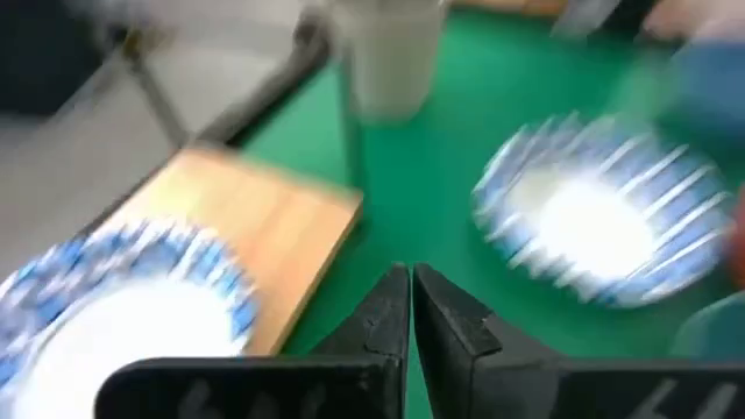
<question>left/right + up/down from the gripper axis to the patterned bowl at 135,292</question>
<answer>The sideways and vertical offset from the gripper's axis to the patterned bowl at 135,292 is 18.3 cm left and 8.9 cm down.</answer>
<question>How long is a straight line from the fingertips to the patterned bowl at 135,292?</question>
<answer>Looks like 24.4 cm.</answer>
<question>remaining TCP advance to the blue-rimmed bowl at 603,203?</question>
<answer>About 23.2 cm, forward only.</answer>
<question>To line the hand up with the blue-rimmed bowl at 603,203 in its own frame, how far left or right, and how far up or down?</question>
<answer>The gripper should go 19.9 cm right and 5.3 cm down.</answer>
